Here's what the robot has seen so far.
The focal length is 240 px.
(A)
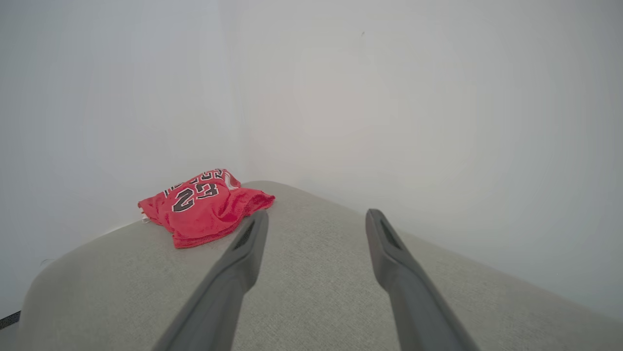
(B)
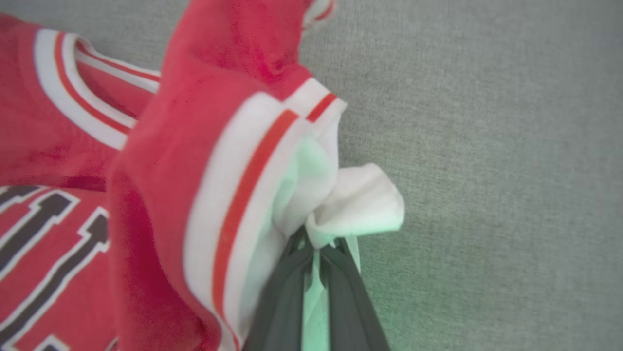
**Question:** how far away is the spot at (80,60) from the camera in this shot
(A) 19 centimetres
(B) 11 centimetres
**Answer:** B

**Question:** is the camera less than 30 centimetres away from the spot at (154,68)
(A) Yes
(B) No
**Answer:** A

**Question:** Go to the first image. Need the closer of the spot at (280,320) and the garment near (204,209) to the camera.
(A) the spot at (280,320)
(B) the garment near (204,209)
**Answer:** A

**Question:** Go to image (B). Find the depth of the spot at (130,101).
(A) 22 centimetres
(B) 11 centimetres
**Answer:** B

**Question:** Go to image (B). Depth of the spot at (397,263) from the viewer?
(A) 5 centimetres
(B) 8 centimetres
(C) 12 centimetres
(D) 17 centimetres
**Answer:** C

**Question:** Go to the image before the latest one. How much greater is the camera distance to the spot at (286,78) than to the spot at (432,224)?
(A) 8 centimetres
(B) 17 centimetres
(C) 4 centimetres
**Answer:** B

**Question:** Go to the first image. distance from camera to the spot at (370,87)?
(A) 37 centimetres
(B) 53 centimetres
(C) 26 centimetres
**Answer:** B

